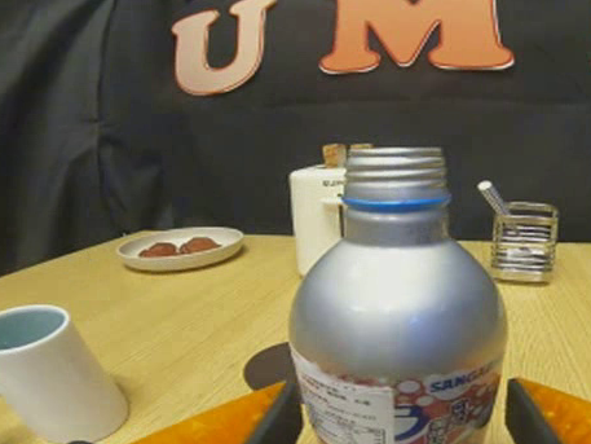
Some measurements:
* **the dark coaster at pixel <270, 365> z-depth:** 307 mm
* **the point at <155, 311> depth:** 450 mm
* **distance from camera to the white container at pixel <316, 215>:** 509 mm
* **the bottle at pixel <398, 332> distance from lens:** 109 mm
